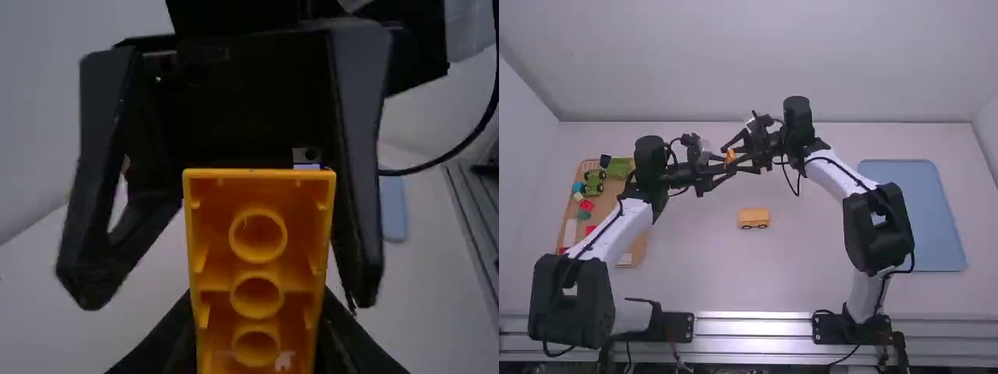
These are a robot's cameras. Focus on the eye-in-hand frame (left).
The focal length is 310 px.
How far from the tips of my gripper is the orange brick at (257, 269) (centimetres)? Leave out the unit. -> 2.9
